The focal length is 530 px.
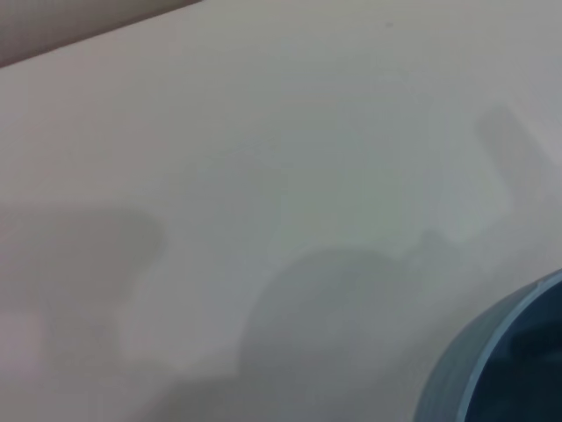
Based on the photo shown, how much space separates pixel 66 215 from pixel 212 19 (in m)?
0.17

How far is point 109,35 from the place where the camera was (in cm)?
34.2

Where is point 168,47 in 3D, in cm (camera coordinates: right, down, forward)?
(-6.9, -10.8, 34.8)

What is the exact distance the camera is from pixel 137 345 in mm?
265

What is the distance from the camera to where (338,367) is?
284 mm

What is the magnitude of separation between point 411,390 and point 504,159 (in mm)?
176

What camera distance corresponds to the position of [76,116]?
1.022 ft

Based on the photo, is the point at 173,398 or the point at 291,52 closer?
the point at 173,398

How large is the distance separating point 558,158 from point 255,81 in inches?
8.76

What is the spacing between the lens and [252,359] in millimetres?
274

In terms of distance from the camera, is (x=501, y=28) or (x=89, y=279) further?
(x=501, y=28)

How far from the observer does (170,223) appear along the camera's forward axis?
29.4 centimetres

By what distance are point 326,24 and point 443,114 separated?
106 millimetres

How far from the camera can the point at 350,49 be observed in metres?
0.38

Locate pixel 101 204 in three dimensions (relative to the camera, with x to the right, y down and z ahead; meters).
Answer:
(-0.094, -0.005, 0.291)

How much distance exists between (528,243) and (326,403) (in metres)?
0.17

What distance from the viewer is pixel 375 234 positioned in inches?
12.62

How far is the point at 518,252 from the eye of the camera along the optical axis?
0.34 meters

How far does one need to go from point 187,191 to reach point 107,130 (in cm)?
5.9

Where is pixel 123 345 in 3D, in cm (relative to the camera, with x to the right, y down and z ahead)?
(-7.4, 6.5, 26.3)
